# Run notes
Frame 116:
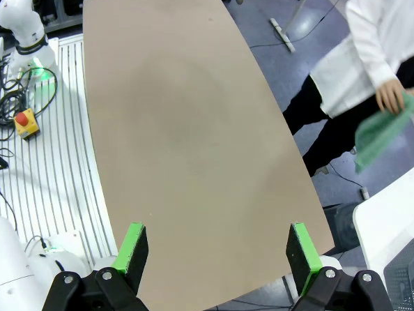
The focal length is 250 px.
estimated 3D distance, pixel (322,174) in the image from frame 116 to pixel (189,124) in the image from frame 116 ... 150.0 centimeters
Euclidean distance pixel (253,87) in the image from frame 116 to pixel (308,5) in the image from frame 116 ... 299.5 centimeters
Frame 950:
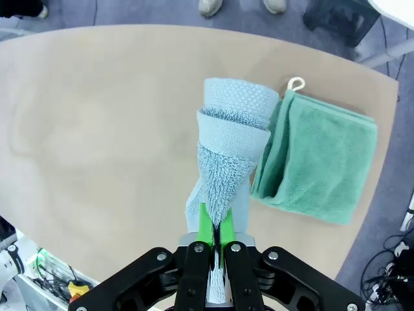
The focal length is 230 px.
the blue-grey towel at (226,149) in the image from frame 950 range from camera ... 12.6 centimeters
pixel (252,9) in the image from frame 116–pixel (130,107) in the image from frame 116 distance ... 241.8 centimeters
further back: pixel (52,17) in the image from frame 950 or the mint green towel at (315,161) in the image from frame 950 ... pixel (52,17) in the image from frame 950
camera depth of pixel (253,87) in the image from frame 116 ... 82.8 centimeters
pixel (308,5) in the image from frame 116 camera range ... 284.2 centimeters
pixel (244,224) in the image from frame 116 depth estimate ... 65.1 centimeters
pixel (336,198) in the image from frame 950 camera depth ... 32.0 centimeters
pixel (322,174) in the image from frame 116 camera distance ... 185.1 centimeters
